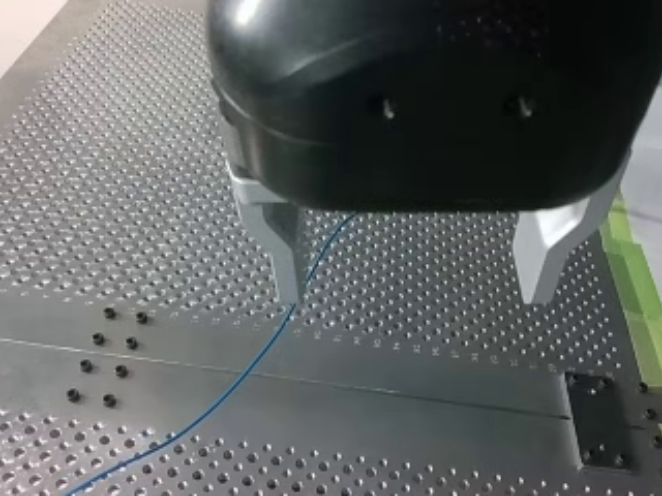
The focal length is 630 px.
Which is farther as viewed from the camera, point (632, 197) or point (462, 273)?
point (632, 197)

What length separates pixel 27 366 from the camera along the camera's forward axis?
0.559 metres

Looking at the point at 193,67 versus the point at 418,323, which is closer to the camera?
the point at 418,323

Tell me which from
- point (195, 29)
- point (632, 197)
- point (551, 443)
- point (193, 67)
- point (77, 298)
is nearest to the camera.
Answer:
point (551, 443)

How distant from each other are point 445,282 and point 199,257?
0.875ft

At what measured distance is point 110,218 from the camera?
2.288ft

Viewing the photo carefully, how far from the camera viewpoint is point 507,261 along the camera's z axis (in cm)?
71.8

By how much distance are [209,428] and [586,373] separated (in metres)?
0.371

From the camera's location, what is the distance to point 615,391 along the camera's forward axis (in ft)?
1.987

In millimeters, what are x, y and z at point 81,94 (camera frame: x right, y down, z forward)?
(-324, -200, 848)

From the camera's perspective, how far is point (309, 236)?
2.323 ft

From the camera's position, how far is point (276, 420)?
0.548 m

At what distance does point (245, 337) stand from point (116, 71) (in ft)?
1.595

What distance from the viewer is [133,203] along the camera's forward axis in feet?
2.351

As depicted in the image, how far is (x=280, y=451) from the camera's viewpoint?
20.82 inches

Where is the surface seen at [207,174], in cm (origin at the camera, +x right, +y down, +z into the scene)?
(-14.7, -8.8, 76.6)

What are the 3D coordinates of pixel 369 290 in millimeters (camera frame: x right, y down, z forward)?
(41, 45, 666)

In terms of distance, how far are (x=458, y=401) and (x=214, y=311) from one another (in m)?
0.252

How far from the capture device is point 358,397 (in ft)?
1.878

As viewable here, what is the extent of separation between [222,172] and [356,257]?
0.203m

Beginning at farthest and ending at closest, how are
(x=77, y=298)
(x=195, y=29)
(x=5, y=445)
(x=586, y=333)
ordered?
(x=195, y=29) > (x=586, y=333) > (x=77, y=298) > (x=5, y=445)

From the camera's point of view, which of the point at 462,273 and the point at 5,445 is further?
the point at 462,273

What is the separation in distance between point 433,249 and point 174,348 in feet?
1.010
